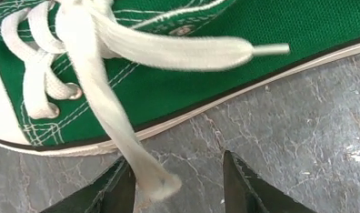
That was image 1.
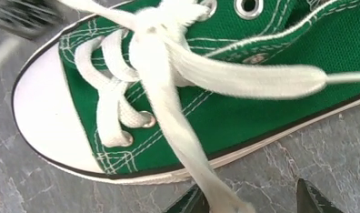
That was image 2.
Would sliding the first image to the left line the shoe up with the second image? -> No
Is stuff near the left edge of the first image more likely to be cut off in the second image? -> No
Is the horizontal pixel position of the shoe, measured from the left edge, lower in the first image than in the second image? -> Yes
